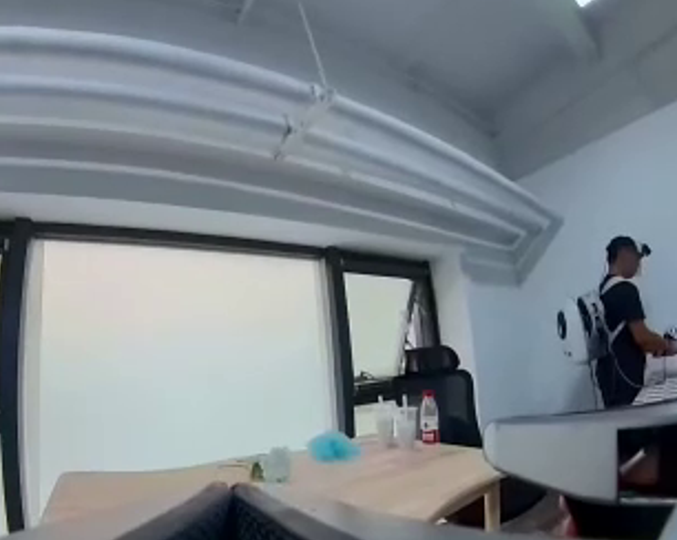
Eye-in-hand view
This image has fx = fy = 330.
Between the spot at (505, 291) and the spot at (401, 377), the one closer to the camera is the spot at (401, 377).
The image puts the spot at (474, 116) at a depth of 3.20 metres.
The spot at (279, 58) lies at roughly 1.74 metres from the camera.
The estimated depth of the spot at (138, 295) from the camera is 1.31 metres.
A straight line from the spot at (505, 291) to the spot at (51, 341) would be 3.11 metres long.
